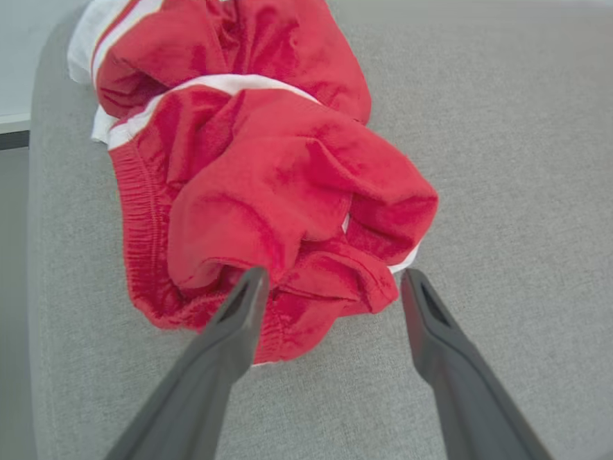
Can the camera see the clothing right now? yes
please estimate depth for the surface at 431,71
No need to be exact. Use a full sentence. The camera sees the surface at 431,71 at a depth of 31cm.
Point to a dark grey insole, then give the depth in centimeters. I'd need a view that shows the dark grey insole, and this one doesn't.
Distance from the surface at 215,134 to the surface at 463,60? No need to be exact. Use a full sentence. The segment joining the surface at 463,60 and the surface at 215,134 has a length of 28cm.
